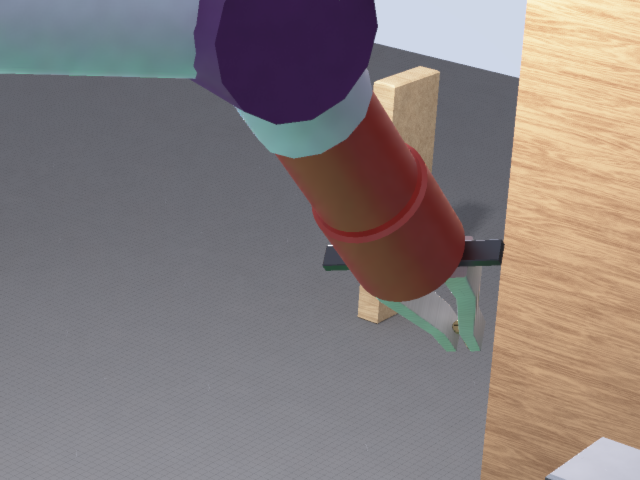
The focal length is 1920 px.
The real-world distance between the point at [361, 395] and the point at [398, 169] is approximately 2786 mm.
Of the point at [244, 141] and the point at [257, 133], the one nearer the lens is the point at [257, 133].
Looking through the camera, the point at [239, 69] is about 780 mm away.
